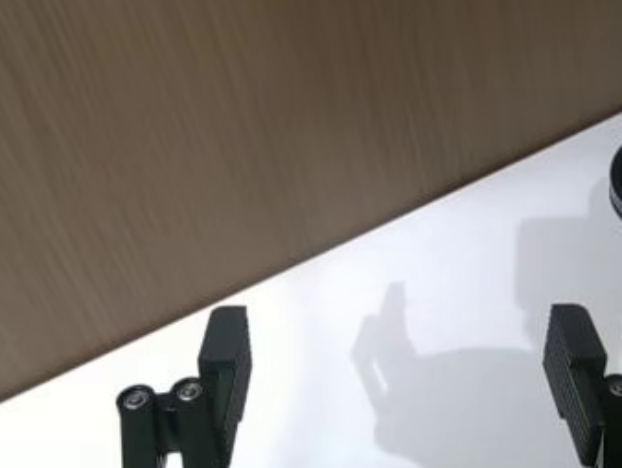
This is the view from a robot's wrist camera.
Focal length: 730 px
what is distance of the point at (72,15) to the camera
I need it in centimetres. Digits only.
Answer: 31.8
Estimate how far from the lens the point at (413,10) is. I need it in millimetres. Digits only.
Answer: 381
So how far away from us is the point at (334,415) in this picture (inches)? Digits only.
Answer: 12.4
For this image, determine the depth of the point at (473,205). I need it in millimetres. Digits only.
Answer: 422
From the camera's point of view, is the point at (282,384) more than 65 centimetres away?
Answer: Nope
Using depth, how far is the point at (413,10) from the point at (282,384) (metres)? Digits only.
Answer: 0.205
